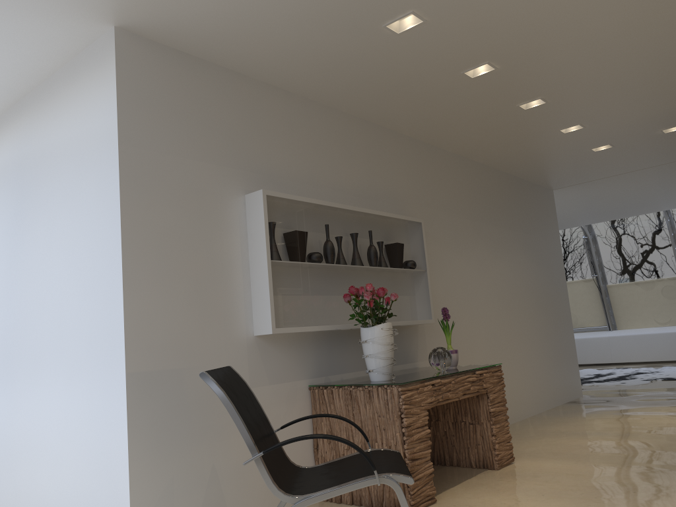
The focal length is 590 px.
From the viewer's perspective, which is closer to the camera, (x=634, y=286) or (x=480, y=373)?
(x=480, y=373)

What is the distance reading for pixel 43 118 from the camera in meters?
3.86

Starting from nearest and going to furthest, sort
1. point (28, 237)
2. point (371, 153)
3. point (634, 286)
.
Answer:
point (28, 237) < point (371, 153) < point (634, 286)

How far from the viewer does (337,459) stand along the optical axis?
10.3 ft

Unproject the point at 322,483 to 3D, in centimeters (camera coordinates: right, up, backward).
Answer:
(-7, -106, -269)

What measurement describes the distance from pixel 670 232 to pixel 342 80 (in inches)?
394

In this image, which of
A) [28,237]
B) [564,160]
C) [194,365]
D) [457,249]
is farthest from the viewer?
[564,160]

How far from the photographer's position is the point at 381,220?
15.5 feet

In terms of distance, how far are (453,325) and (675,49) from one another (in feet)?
8.46

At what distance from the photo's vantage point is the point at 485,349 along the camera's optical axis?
6.06m

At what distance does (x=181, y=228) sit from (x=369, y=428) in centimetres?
168

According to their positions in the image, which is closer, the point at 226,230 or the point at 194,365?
the point at 194,365

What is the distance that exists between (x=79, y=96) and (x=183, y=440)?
213 centimetres

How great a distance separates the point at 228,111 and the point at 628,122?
4041mm

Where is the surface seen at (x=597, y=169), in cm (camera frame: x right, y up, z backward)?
(332, 107, -748)

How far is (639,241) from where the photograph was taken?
12.4 metres

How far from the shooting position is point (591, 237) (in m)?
12.8

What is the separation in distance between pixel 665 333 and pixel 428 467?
10.3 m

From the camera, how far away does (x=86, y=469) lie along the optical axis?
10.6 ft

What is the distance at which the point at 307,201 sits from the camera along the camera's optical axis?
4069 mm

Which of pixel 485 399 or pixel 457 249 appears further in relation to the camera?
pixel 457 249

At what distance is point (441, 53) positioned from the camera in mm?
3973

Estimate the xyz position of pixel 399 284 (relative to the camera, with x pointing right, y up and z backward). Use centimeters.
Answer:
(50, -25, -476)
